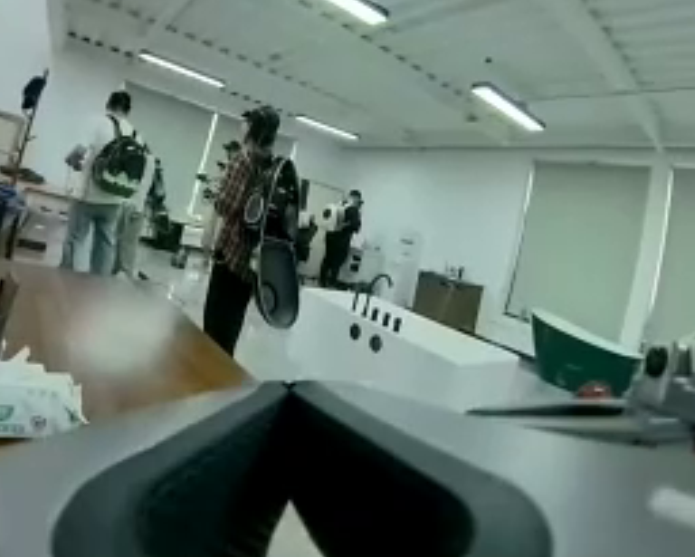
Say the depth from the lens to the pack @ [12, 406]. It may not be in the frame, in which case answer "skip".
0.42m.
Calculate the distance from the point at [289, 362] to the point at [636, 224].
3.79m.
